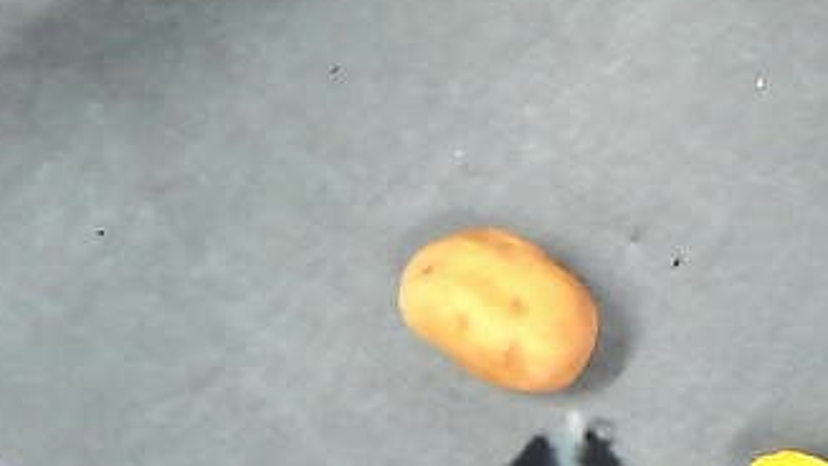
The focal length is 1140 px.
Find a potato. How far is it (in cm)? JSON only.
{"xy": [484, 295], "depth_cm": 47.9}
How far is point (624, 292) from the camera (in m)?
0.537
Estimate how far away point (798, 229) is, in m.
0.549
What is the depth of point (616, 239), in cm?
55.1
